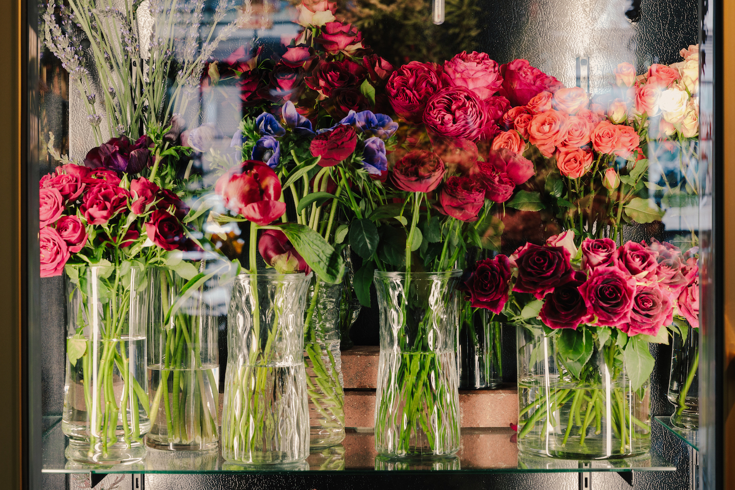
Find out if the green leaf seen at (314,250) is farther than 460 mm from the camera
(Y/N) Y
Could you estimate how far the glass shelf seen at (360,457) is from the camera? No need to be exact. 1093 mm
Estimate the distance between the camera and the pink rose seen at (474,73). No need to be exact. 1153 mm
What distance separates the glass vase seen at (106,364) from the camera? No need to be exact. 1090 mm
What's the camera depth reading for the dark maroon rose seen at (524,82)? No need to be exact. 1164 mm
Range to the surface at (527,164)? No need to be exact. 1144 mm
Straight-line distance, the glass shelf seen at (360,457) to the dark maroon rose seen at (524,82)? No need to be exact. 556 mm
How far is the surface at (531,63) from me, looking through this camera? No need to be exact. 1214 mm
